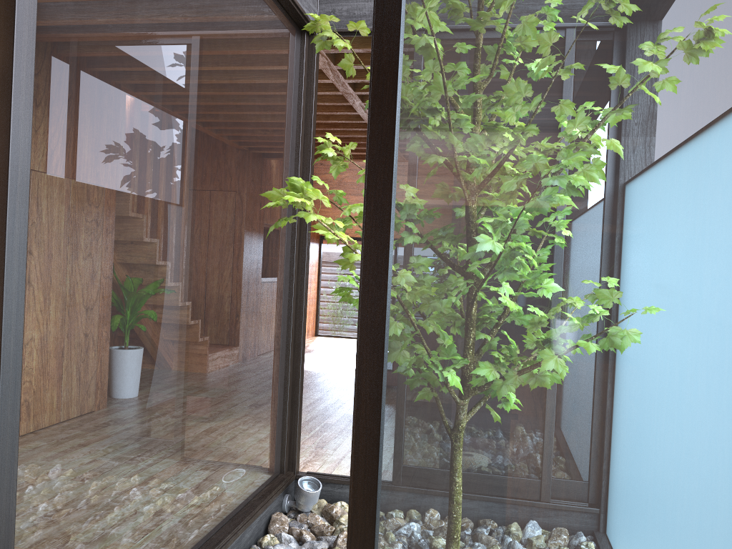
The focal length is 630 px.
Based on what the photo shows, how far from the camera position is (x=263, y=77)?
274 centimetres

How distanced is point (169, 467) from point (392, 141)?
4.98 feet

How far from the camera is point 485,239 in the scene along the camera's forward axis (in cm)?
106

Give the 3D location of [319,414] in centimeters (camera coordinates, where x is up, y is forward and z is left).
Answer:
(-100, 462, 41)

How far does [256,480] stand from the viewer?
2.90m

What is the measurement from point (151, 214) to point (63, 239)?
15.8 inches

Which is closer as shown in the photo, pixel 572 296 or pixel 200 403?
pixel 572 296

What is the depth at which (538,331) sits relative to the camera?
3.43 feet

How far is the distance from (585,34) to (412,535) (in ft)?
2.90

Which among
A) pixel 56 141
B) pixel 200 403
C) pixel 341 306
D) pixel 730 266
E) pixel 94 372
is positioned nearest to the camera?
pixel 730 266

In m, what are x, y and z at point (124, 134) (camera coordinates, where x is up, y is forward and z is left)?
(0.40, 1.75, 0.70)

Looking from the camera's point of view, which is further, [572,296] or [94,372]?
[94,372]

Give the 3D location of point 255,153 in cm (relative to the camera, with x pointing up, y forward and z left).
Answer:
(53, 269, 51)

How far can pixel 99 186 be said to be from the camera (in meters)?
1.65

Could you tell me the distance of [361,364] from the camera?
1083mm

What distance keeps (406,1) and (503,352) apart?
2.03ft

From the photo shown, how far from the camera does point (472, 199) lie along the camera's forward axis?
1.06 metres

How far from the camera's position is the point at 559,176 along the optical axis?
3.41 feet

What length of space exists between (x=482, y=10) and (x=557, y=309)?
20.2 inches

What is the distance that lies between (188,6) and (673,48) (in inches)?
62.9

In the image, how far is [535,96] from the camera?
3.43ft

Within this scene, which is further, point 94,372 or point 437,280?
point 94,372

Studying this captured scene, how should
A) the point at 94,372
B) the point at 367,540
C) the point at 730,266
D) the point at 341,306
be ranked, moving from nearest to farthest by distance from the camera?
the point at 730,266 → the point at 367,540 → the point at 94,372 → the point at 341,306
